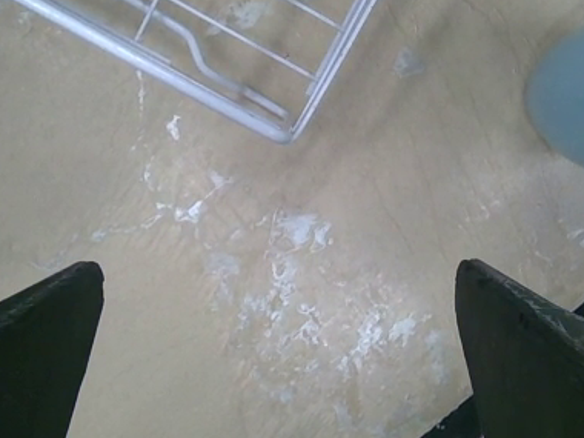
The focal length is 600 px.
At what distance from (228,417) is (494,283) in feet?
0.930

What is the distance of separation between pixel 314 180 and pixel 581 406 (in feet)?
0.861

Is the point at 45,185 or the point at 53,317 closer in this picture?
the point at 53,317

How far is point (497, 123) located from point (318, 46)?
0.110 meters

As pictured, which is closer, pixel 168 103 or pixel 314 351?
pixel 168 103

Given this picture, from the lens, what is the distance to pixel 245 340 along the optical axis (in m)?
0.361

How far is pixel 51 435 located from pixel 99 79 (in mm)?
242

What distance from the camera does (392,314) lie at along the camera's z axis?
358 mm

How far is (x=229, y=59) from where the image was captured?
0.323 meters

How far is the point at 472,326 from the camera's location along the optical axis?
13.4 cm

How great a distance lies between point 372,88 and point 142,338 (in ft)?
0.650

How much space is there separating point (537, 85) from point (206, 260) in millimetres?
206

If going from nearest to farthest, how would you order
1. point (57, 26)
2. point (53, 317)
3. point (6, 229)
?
point (53, 317), point (57, 26), point (6, 229)

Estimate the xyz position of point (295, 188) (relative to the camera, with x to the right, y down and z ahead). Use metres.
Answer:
(0.002, -0.018, 0.340)

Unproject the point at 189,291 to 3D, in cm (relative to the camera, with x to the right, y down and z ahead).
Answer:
(-5.9, 4.2, 35.4)

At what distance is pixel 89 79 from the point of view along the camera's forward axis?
1.068ft

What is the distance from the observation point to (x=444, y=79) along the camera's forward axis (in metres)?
0.327

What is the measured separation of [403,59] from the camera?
1.063 feet

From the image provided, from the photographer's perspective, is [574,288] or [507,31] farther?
[574,288]

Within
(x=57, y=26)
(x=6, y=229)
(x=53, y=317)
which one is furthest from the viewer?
(x=6, y=229)

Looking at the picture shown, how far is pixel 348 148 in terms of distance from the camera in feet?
1.100

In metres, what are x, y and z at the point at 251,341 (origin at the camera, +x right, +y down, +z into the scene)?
(-0.024, 0.072, 0.361)

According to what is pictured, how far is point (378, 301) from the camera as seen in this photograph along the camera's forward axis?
0.356 meters
